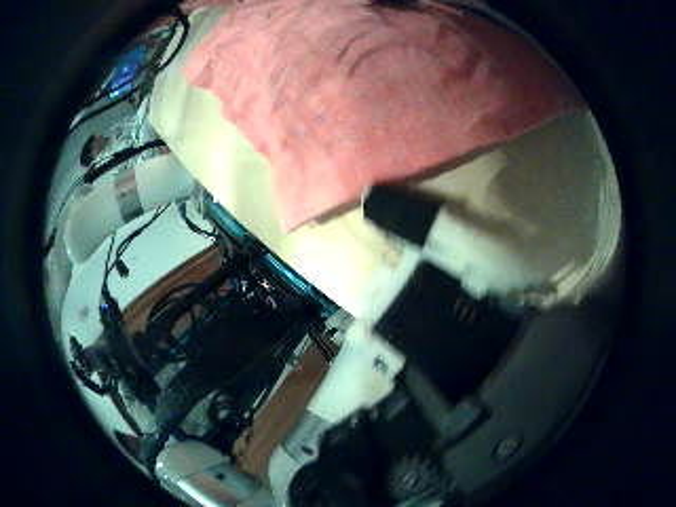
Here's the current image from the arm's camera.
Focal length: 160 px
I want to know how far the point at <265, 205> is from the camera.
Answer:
I'd say 4.4 inches.
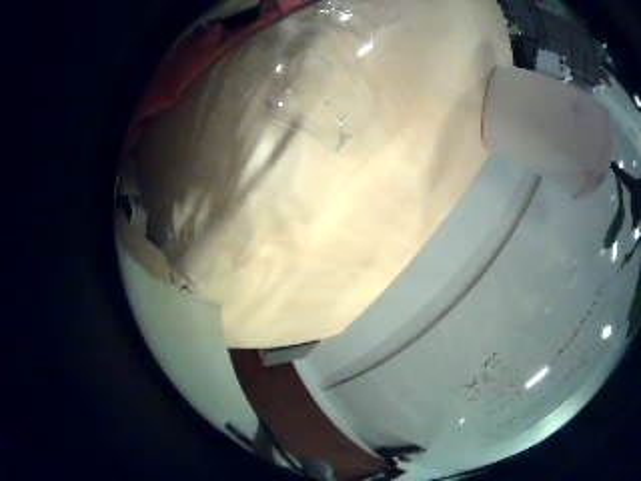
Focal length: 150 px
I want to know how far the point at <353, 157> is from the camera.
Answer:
I'd say 4.2 inches.
